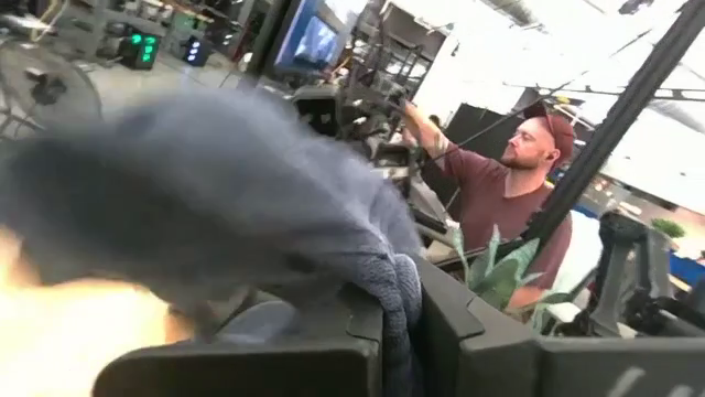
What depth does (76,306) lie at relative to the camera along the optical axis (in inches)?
14.79

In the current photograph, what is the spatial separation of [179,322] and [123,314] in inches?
2.29

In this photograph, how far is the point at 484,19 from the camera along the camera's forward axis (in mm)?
4669

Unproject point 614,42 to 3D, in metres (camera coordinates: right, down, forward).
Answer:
(3.015, -1.867, 4.118)

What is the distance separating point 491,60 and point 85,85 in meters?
4.542

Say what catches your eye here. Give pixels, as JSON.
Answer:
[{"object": "person", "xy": [507, 189]}]

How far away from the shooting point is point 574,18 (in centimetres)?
419.8

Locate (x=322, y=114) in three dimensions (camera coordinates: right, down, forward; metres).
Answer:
(-0.035, -0.093, 0.377)

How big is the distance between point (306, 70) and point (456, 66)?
13.889 ft

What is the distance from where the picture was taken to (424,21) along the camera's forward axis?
482.3 centimetres

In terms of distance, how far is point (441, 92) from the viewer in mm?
5017

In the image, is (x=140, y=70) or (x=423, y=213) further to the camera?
(x=140, y=70)

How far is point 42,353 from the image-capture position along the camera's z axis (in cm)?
32.1

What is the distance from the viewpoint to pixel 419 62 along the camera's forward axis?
496.2cm

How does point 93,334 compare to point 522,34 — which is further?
point 522,34

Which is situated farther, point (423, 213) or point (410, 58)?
point (410, 58)

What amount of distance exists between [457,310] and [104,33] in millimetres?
5663

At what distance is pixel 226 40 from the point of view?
18.185 feet
